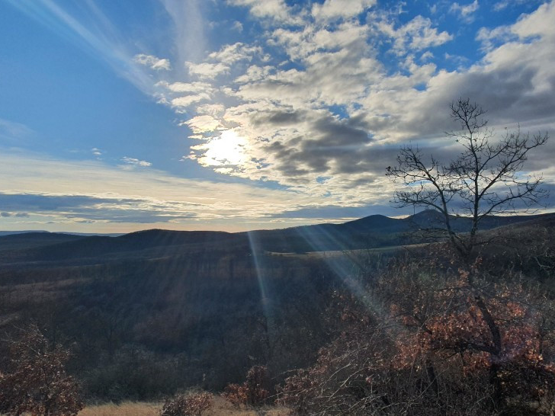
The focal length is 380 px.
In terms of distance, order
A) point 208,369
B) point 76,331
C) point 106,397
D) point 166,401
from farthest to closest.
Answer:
1. point 76,331
2. point 208,369
3. point 106,397
4. point 166,401

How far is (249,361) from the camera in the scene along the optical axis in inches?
964

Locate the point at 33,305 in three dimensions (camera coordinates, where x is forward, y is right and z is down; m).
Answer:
(34.75, -19.94, 8.19)

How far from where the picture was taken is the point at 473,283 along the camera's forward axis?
638cm

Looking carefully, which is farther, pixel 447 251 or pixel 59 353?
pixel 59 353

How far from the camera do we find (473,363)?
6594 millimetres

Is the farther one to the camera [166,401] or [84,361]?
[84,361]

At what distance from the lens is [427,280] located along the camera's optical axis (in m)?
9.56

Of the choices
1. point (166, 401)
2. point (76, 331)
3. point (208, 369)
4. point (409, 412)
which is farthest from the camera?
point (76, 331)

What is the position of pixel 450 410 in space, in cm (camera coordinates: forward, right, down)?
(545, 259, 303)

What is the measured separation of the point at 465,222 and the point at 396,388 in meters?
3.37

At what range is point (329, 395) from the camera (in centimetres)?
598

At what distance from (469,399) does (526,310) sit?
2.26m

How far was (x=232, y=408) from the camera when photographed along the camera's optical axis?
15.2 metres

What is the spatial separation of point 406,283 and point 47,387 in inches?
379

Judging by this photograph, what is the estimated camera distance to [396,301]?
7927 millimetres

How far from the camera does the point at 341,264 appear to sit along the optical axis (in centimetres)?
3837

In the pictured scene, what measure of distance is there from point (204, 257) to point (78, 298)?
628 inches

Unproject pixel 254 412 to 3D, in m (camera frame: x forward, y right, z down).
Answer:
(12.37, -0.67, 6.50)

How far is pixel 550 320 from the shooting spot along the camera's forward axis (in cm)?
675

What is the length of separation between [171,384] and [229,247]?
160ft

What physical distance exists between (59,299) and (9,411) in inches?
1153

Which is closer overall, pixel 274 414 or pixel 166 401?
pixel 274 414
